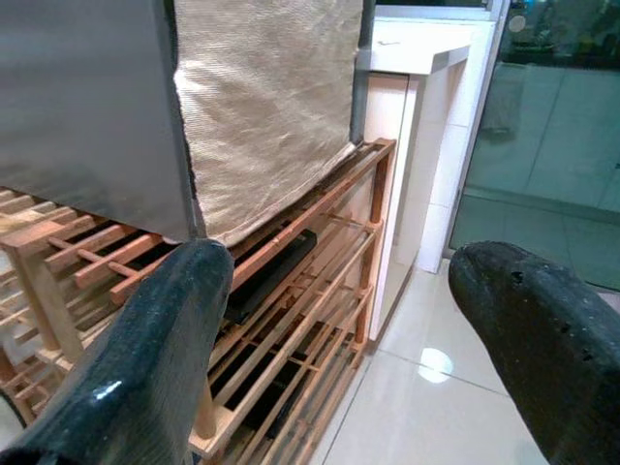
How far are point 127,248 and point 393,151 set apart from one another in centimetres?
56.8

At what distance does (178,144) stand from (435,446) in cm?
87.1

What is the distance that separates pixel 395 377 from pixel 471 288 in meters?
1.021

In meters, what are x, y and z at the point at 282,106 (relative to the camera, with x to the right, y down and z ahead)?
(-0.028, -0.125, 0.400)

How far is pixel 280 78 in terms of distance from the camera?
1.266 feet

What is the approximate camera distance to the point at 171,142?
31.3 centimetres

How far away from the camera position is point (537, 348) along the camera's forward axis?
71 millimetres

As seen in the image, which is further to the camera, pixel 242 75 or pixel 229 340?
pixel 229 340

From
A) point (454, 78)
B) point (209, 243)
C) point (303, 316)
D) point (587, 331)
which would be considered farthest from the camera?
point (454, 78)

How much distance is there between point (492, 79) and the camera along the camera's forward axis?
1.286 meters

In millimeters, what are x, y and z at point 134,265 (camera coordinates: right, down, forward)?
(-176, 37, 394)

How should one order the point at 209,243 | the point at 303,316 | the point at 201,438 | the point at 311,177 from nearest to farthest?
1. the point at 209,243
2. the point at 201,438
3. the point at 311,177
4. the point at 303,316

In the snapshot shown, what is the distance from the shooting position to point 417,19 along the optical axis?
1139 mm

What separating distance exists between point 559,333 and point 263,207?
35.9 cm

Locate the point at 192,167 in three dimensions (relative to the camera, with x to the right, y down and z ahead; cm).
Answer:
(-9.5, -5.0, 31.7)

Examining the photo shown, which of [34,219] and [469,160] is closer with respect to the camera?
[34,219]

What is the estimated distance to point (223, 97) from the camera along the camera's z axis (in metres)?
0.325

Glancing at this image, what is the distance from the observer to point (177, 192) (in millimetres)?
336

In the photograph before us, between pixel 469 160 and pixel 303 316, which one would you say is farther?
pixel 469 160

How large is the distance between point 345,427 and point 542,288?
3.114ft

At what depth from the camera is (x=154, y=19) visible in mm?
272

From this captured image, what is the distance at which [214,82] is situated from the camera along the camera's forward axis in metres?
0.314

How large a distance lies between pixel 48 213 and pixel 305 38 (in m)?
0.352
